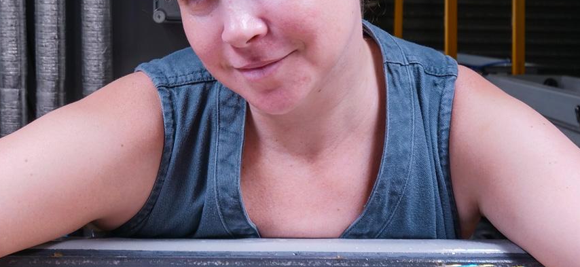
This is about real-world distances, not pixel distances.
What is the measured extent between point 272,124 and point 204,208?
0.16 m

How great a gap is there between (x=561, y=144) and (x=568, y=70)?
9.53 meters

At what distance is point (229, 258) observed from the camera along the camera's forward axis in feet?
3.64

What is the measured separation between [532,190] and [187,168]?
1.66 feet

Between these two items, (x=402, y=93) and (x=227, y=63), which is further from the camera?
(x=402, y=93)

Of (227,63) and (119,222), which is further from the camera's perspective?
(119,222)

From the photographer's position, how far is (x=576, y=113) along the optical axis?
12.6 ft

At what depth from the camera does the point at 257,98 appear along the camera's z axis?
1.12 m

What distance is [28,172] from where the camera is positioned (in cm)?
113

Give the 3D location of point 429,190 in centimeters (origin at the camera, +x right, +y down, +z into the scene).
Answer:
(21, 9, 133)

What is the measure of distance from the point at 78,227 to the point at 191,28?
35 centimetres

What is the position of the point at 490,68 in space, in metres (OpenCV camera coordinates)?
(1.58, -0.52, 6.90)

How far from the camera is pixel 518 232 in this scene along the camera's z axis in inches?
46.2

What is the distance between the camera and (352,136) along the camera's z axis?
136 cm

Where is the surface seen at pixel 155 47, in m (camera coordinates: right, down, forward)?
(-0.51, -0.33, 3.24)

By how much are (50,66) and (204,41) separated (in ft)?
6.64

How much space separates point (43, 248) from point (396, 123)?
1.81ft

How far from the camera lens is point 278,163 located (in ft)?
4.43

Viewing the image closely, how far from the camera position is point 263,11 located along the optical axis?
41.0 inches

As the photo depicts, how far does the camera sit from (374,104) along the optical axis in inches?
53.7
